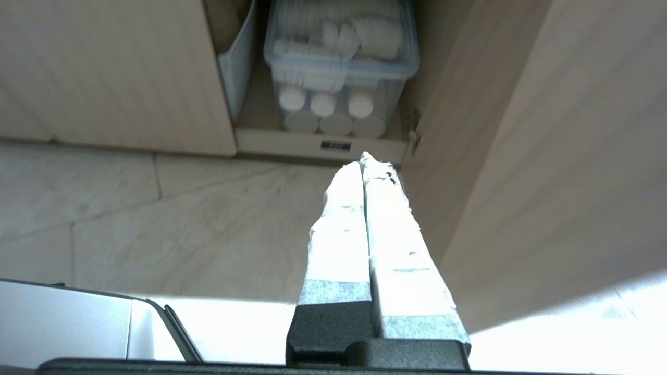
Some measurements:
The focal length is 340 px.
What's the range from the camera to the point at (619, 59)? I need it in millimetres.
263 mm
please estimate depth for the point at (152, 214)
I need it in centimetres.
74.5 cm
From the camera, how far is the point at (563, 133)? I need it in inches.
12.7 in
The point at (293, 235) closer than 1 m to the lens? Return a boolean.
true
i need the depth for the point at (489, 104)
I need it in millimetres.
442 mm
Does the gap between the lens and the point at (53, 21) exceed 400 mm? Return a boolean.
true
